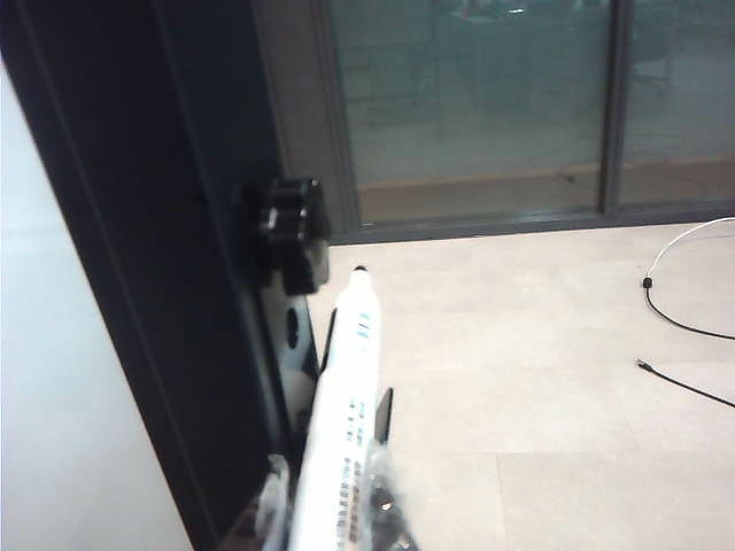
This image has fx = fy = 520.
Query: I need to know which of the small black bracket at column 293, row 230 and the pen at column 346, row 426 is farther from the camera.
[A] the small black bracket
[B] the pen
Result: [B]
